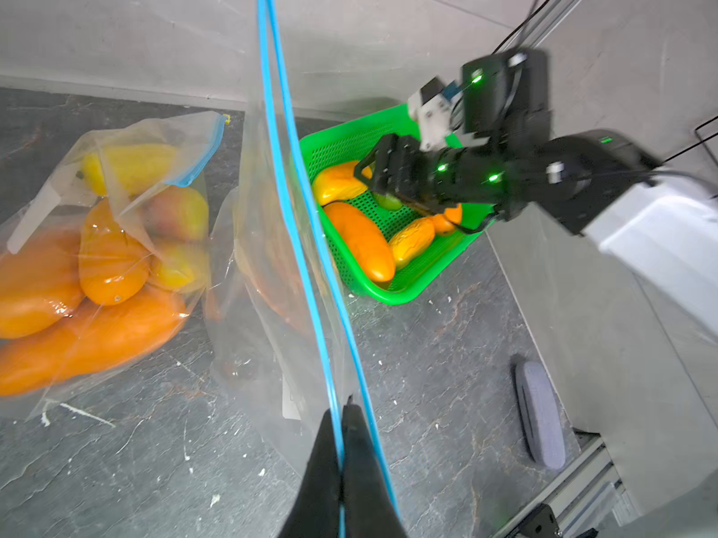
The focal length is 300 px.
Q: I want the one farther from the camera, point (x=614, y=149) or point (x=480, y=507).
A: point (x=480, y=507)
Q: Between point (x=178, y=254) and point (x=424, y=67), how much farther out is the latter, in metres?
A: 0.327
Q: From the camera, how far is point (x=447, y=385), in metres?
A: 0.515
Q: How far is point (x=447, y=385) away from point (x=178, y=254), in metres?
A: 0.439
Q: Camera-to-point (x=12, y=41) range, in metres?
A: 0.347
